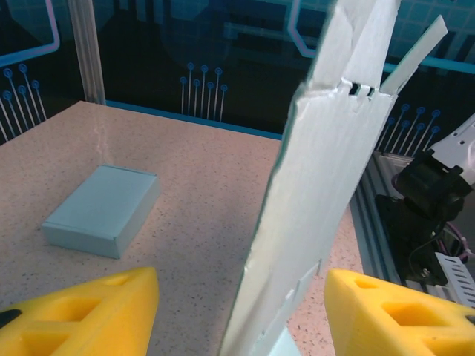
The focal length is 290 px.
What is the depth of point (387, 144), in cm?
73.5
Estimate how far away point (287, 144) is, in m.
0.06
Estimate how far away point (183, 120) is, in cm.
79.2
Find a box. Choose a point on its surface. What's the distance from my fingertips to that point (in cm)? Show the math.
Where the fingertips would meet: pixel (241, 283), depth: about 9.3 cm
Box: pixel (101, 216), depth: about 40.1 cm
Forward = object depth - fingertip depth = 40.1 - 9.3 = 30.8 cm
Right of the fingertips: about -19.1 cm
Down from the fingertips: about 2.1 cm
Total distance = sqrt(forward^2 + right^2 + down^2) = sqrt(30.8^2 + (-19.1)^2 + 2.1^2) = 36.3 cm
